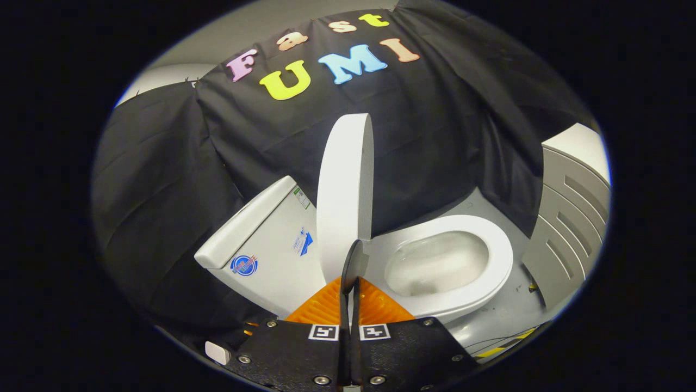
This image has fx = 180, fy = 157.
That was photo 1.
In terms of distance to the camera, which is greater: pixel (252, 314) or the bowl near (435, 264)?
Pixel (252, 314).
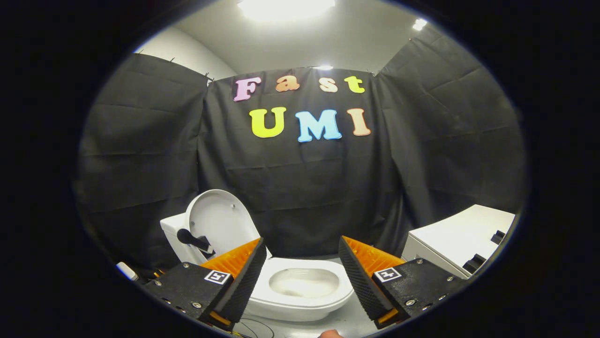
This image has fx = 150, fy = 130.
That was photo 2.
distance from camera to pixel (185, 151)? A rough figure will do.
966 millimeters.
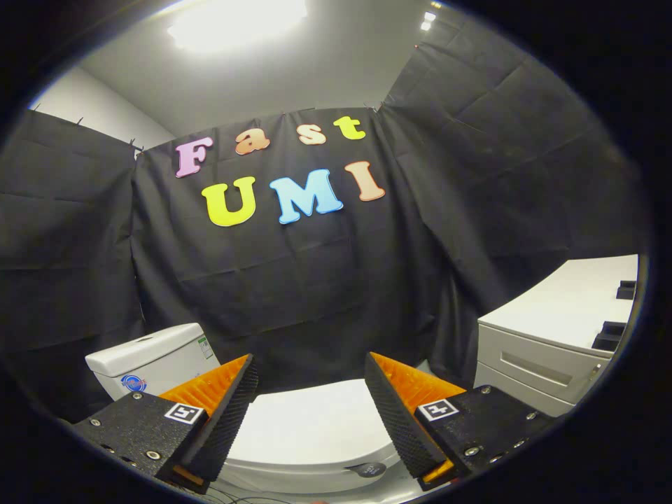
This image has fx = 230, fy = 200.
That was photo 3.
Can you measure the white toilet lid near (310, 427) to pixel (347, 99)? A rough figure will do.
3312 millimeters.
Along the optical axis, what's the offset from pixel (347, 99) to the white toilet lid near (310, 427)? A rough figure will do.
-1918 millimeters.
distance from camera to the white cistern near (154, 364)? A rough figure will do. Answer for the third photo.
305 millimeters.
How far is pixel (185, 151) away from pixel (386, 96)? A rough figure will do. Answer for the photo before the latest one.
1924 millimeters.
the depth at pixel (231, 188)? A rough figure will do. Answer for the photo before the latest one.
1148 millimeters.
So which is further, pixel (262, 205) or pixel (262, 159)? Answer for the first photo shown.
Pixel (262, 159).
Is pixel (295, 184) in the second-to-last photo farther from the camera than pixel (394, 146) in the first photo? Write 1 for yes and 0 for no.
1
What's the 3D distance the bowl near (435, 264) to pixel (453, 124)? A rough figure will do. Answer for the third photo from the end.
1070 millimeters.
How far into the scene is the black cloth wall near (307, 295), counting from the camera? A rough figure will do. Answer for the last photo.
1179 millimeters.
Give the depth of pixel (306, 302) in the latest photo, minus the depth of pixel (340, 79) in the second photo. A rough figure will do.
-231 millimeters.
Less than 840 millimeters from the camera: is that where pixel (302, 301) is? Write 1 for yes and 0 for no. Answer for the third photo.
0
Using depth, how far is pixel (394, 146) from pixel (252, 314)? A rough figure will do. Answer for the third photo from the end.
1522 millimeters.
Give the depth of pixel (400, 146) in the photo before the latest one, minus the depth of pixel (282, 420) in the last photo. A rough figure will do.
618 millimeters.
